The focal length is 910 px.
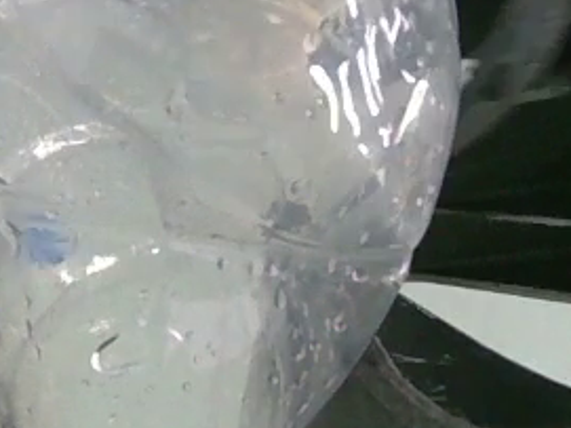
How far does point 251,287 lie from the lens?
95mm

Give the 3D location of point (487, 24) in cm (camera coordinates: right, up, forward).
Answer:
(6.1, 5.9, 28.4)

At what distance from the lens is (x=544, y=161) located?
0.692 ft

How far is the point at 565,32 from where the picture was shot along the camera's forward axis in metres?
0.190

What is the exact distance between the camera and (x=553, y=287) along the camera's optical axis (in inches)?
9.03

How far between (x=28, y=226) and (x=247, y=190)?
0.074ft

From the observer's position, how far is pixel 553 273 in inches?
8.94

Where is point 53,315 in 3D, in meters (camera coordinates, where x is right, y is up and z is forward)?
(-0.024, -0.010, 0.092)

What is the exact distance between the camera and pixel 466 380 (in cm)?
8.1

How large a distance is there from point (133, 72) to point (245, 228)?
2.0 cm

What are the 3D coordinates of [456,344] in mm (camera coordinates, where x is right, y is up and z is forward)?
(16, -12, 92)

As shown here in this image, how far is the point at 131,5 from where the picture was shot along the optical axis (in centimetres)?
9.1

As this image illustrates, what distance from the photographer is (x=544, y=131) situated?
0.677ft

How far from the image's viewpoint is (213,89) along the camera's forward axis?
0.302ft
